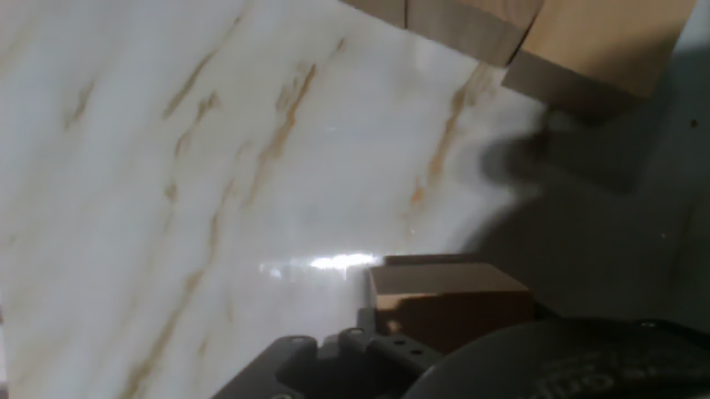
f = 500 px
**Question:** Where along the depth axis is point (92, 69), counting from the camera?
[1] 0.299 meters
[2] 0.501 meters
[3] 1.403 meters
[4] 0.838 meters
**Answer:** [1] 0.299 meters

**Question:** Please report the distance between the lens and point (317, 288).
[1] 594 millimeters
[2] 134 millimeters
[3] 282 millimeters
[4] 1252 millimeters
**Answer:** [3] 282 millimeters

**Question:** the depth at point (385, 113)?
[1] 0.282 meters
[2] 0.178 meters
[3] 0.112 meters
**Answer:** [1] 0.282 meters

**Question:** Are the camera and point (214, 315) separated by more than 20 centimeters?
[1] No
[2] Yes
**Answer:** [2] Yes

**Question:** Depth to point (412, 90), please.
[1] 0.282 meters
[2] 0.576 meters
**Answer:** [1] 0.282 meters

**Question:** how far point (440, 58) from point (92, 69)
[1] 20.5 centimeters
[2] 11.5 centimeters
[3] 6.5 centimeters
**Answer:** [1] 20.5 centimeters

